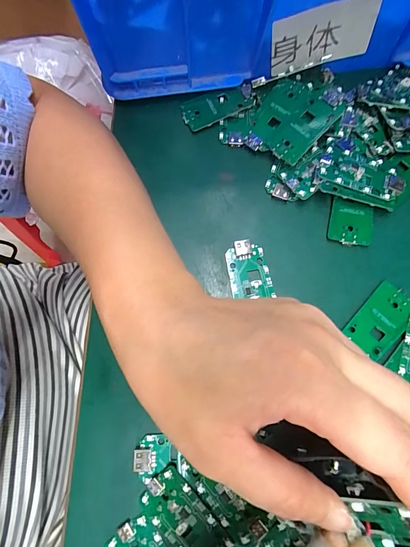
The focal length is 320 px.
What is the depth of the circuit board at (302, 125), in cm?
25.9
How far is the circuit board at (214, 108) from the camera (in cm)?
27.7
